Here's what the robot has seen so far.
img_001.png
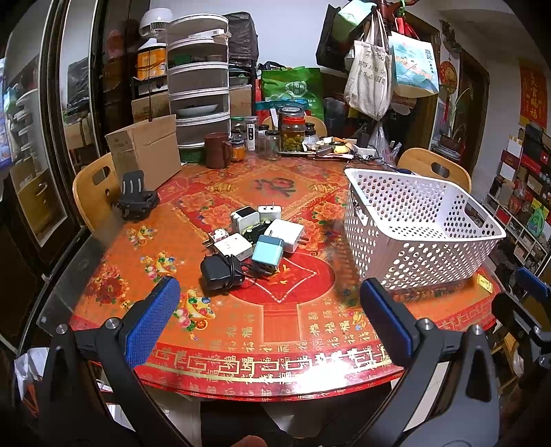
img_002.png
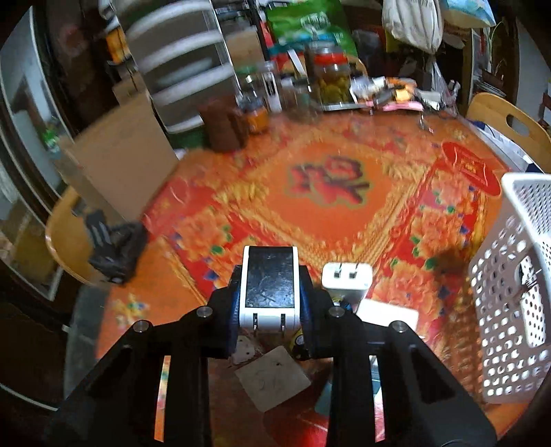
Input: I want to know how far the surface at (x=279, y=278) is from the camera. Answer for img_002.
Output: 0.096m
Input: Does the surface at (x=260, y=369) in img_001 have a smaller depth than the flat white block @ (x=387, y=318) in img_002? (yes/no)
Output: no
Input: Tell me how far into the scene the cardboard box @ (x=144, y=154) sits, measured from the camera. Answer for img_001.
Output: 0.495m
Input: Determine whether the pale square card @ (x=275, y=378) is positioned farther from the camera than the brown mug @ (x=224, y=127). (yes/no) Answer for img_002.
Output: no
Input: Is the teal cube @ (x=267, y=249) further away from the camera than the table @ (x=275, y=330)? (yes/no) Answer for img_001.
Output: yes
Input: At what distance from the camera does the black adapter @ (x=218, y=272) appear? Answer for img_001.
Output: 0.283m
